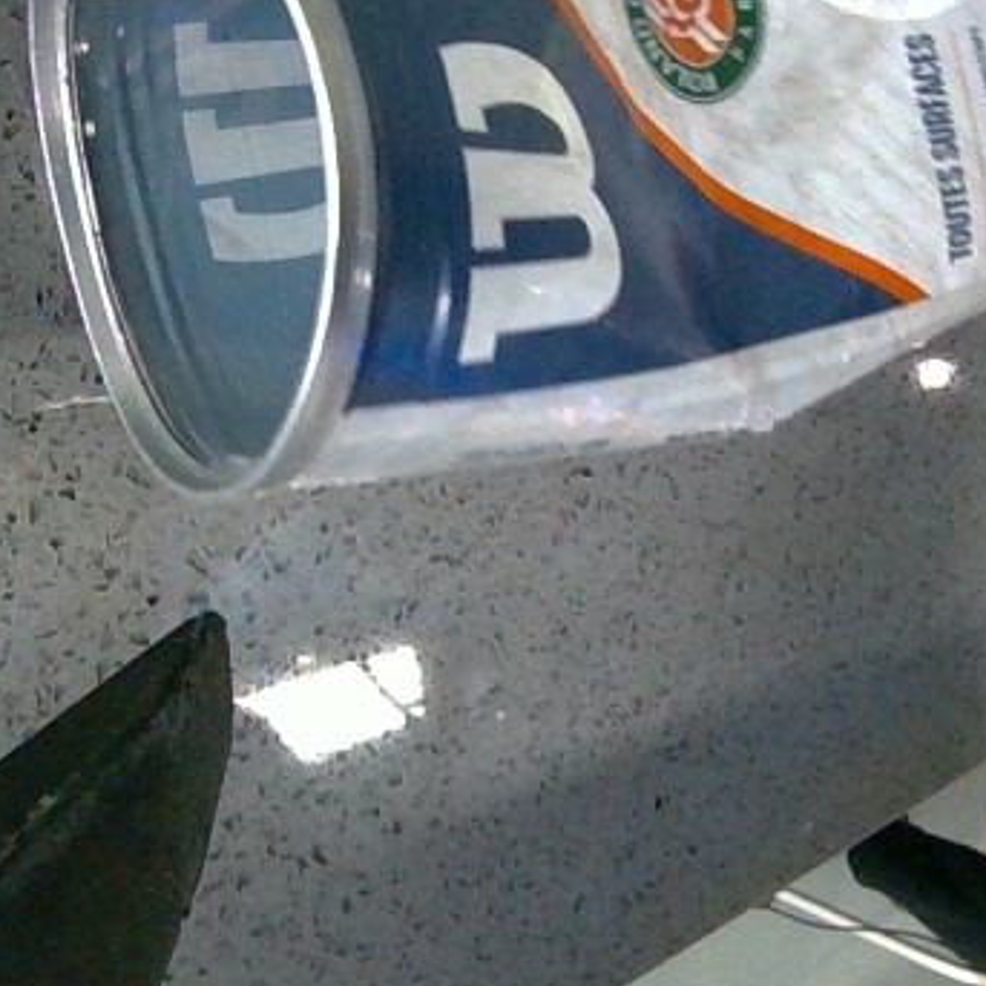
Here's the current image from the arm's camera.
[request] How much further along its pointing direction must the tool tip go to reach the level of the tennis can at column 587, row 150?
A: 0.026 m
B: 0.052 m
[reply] B
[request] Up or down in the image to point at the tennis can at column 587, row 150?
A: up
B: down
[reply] A
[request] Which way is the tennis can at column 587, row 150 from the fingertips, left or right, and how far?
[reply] left 0.009 m
